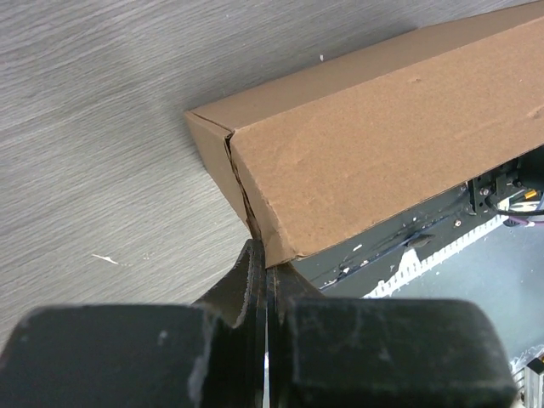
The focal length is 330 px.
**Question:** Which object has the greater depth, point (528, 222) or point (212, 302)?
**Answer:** The farther one is point (528, 222).

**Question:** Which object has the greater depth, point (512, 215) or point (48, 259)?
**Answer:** The farther one is point (512, 215).

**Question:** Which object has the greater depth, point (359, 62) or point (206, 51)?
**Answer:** The farther one is point (206, 51).

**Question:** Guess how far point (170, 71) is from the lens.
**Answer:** Point (170, 71) sits about 10.9 inches away.

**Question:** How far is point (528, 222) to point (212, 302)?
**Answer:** Best guess: 23.8 inches.

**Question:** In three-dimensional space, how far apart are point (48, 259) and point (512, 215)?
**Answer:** Looks like 21.1 inches.

